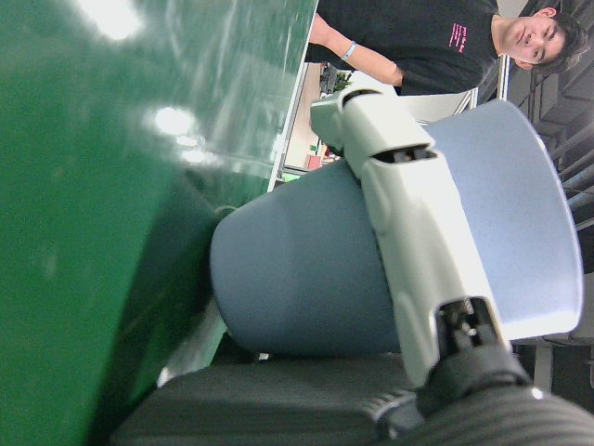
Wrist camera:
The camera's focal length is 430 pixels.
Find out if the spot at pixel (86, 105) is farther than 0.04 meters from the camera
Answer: yes
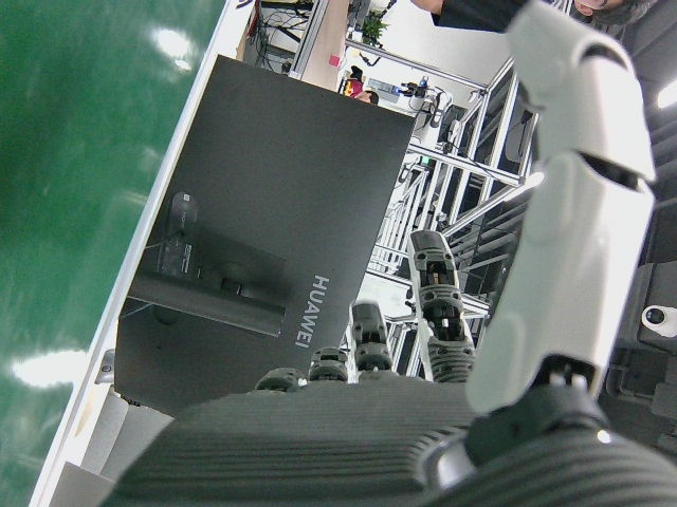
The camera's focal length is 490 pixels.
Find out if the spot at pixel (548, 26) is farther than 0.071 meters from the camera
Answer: yes
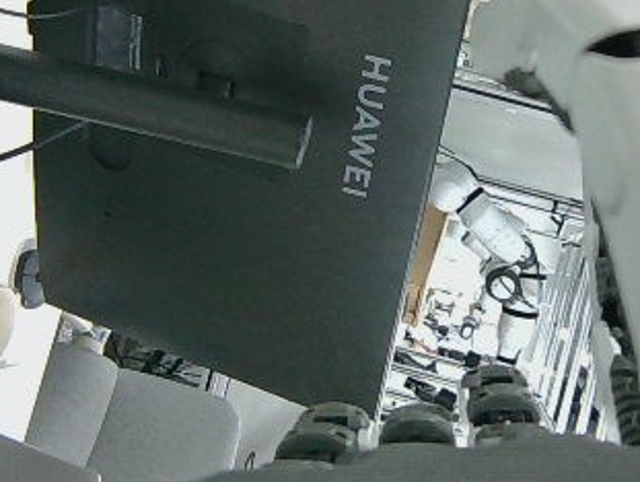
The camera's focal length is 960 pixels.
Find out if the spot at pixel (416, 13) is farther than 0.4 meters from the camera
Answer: yes
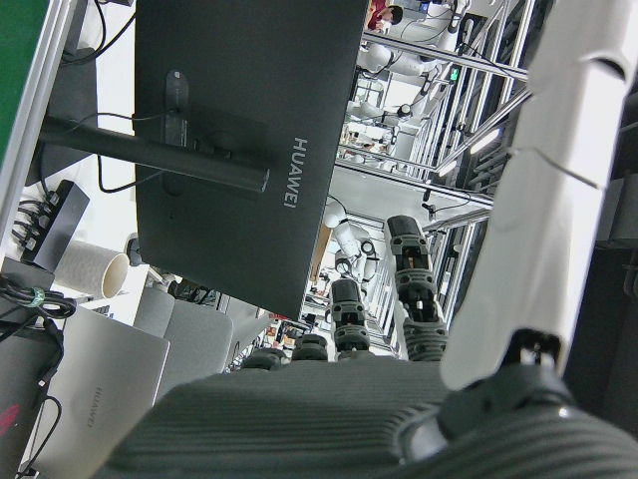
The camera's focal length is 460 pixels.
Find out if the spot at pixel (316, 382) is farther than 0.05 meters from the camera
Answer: yes
